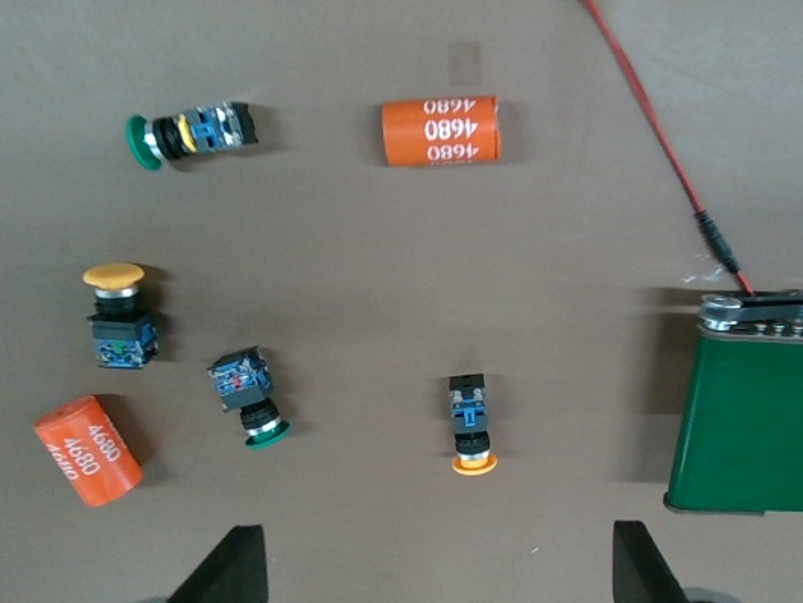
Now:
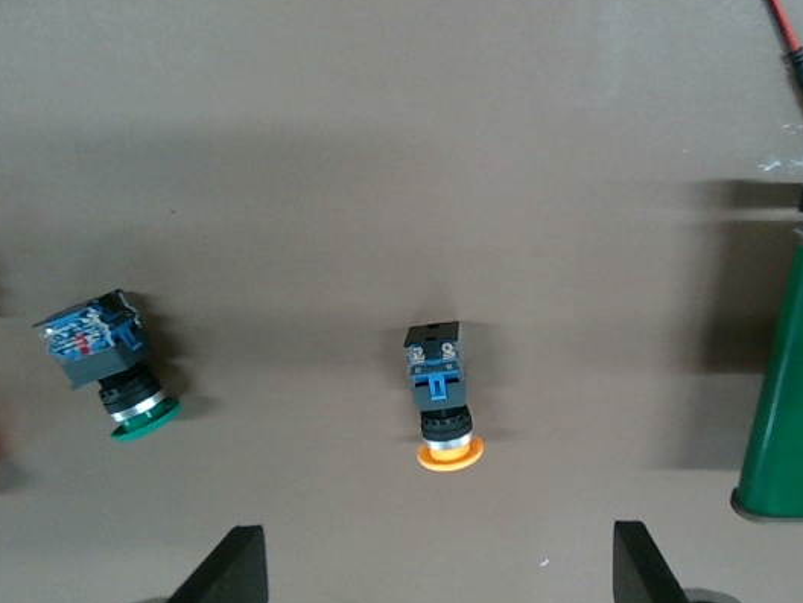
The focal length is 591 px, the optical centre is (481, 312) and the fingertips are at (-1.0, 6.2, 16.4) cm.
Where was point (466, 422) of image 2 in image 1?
[486, 442]
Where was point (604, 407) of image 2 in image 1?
[579, 434]
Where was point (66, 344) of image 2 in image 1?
[225, 382]
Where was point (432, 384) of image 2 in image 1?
[466, 415]
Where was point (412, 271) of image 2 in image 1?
[455, 340]
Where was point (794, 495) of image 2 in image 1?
[703, 497]
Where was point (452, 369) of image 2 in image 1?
[480, 406]
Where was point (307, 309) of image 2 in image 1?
[382, 363]
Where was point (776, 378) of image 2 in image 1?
[688, 421]
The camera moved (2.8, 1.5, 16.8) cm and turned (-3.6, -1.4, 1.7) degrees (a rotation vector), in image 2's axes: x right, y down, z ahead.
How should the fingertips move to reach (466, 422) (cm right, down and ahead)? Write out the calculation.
In image 1: (486, 442)
Lens distortion: small
With the camera's turn undone = (486, 442) rotated by (3.6, 1.4, -1.7) degrees = (504, 403)
Disparity in x = 504 - 466 = 38 px
Pixels from centre = 504 - 481 = 23 px
Depth = (focal length * move right - pixels from centre * move ahead) / disparity = (591 * 2.8 - 23 * 16.8) / 38 = (1654.8 - 386.4) / 38 = 1268.4 / 38 = 33.4 cm
Right of the camera = (x - centre x) * depth / focal length = (466 - 481) * 33.4 / 591 = -0.8 cm
Down from the camera = (y - centre y) * depth / focal length = (422 - 312) * 33.4 / 591 = 6.2 cm
From the fingertips = (right, down, depth) - fingertips = (-0.8, 6.2, 33.4) - (-1.0, 6.2, 16.4) = (0.2, 0.0, 17.0) cm
Is that point where the fingertips would close? no
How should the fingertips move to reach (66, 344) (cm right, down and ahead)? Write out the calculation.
In image 1: (225, 382)
Lens distortion: small
With the camera's turn undone = (225, 382) rotated by (3.6, 1.4, -1.7) degrees = (245, 351)
Disparity in x = 245 - 66 = 179 px
Pixels from centre = 245 - 481 = -236 px
Depth = (focal length * move right - pixels from centre * move ahead) / disparity = (591 * 2.8 - (-236) * 16.8) / 179 = (1654.8 - (-3964.8)) / 179 = 5619.6 / 179 = 31.4 cm
Right of the camera ~ -22.3 cm
Down from the camera ~ 1.7 cm
From the fingertips = (right, down, depth) - fingertips = (-22.3, 1.7, 31.4) - (-1.0, 6.2, 16.4) = (-21.3, -4.5, 15.0) cm
Is that point where the fingertips would close? no
